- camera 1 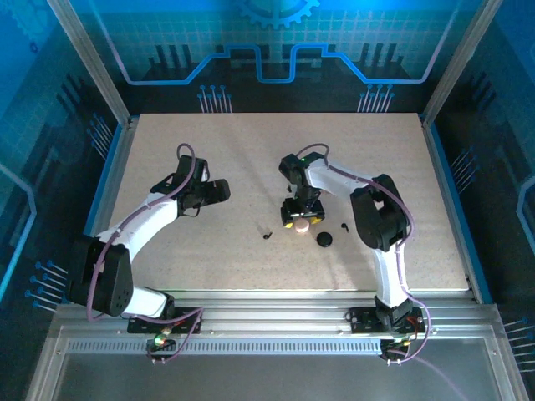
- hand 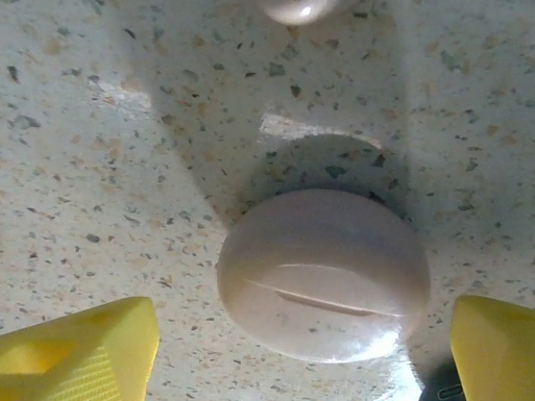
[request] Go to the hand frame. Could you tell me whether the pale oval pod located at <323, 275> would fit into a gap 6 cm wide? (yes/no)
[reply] Yes.
